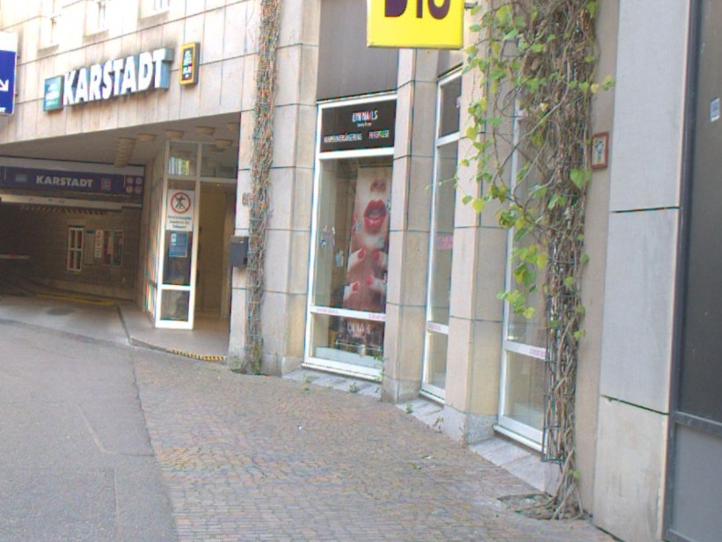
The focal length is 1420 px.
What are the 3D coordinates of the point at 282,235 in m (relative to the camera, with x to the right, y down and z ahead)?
(-0.98, -0.42, 17.80)

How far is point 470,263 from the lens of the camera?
12.3m

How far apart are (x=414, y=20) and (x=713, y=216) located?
5.43 meters

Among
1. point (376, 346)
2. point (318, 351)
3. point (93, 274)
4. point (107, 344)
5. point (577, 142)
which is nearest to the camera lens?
point (577, 142)

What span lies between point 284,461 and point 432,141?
534 centimetres

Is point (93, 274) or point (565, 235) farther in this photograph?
point (93, 274)

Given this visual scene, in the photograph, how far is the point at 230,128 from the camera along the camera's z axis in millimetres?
20488

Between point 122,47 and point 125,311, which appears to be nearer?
point 122,47

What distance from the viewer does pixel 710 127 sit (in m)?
7.35

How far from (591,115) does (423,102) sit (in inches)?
237

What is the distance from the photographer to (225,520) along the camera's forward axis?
26.5ft

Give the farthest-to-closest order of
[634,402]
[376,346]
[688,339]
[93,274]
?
[93,274], [376,346], [634,402], [688,339]

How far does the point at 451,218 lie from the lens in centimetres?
1502

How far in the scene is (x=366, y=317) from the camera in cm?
1658

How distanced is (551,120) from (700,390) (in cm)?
225

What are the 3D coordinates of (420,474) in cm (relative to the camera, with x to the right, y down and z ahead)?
(41, 137, 1015)

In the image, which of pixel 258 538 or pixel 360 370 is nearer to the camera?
pixel 258 538

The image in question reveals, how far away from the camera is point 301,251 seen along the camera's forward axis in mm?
17624

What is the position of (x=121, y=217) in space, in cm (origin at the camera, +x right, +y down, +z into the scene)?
(-601, -127, 3527)

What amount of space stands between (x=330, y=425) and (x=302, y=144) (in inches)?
220

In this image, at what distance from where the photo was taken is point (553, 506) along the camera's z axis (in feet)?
30.6

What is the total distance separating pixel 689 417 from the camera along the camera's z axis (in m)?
7.33

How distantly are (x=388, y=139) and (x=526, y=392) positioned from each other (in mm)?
5216
